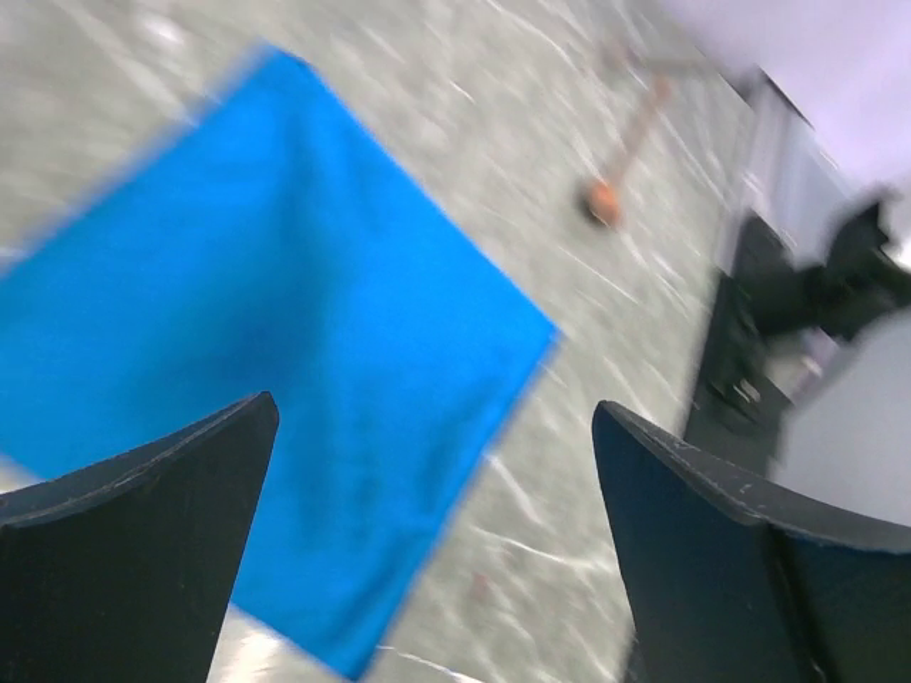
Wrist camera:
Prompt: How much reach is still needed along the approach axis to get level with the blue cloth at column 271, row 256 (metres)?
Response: 0.142 m

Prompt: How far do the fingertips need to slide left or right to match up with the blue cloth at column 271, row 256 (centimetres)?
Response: 9.3 cm left

